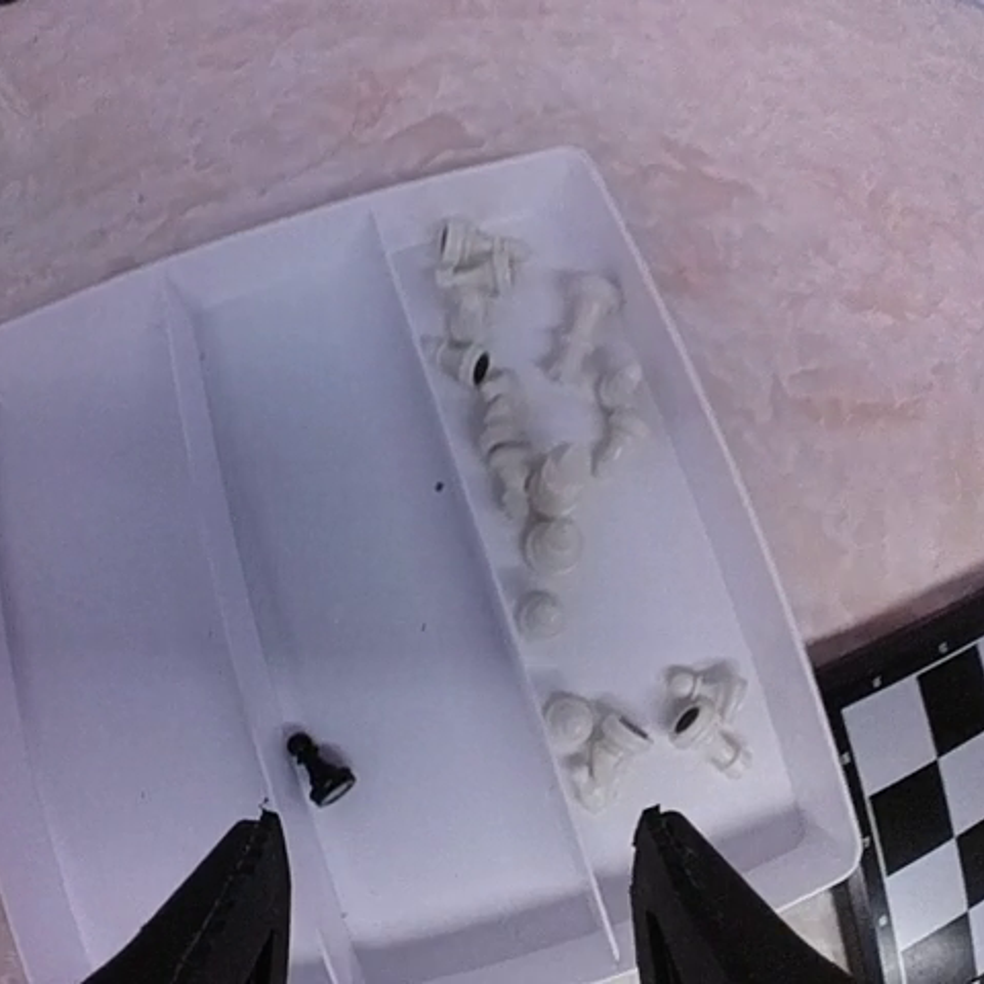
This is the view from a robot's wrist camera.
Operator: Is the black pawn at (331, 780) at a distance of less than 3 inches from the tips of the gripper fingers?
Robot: no
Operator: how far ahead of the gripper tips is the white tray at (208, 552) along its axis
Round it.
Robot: 14 centimetres
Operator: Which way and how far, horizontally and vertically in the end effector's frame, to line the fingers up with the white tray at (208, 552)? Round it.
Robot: 8 centimetres to the left, then 3 centimetres down
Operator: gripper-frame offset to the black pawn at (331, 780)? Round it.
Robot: 4 centimetres to the left, then 9 centimetres down, then 9 centimetres forward
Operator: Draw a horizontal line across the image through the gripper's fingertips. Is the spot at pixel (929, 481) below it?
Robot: no
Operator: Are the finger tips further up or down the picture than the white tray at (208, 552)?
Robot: down
